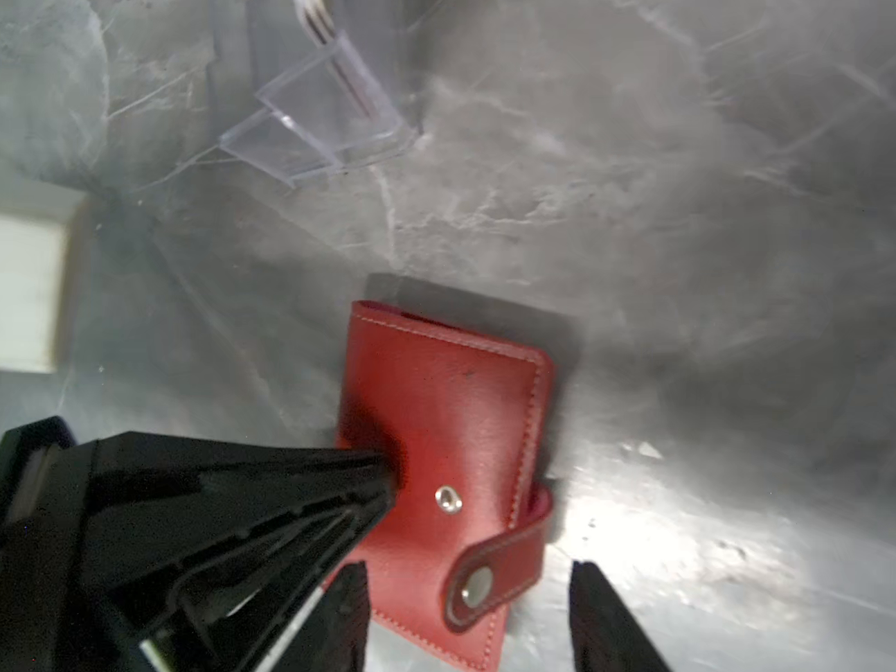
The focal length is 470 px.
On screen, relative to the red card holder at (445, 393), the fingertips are lower.
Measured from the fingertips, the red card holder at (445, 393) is 65 mm away.
